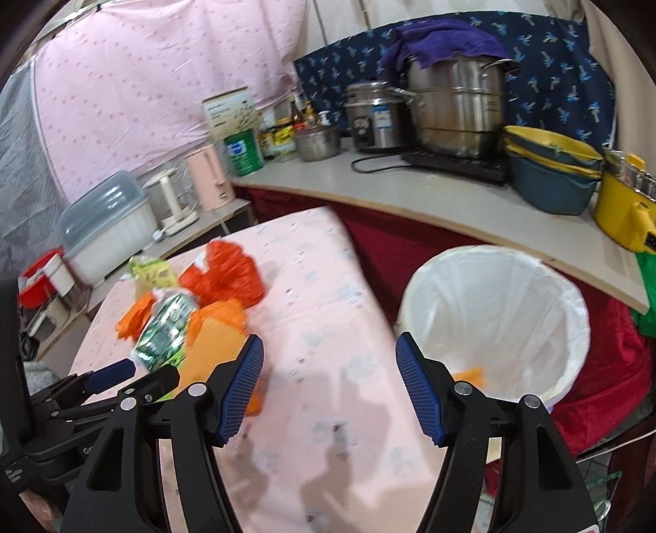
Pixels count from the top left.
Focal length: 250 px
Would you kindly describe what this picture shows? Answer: Black gripper arms with blue pads reach over a cloth-covered table holding crumpled wrappers, with a lined bin beside it and pots and kitchen items on a counter behind.
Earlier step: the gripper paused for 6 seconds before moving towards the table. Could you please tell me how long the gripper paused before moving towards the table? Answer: 6 seconds
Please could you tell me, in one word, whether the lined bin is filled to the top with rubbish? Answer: No
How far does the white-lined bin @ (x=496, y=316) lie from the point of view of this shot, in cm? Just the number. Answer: 36.8
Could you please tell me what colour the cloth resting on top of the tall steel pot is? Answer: Purple
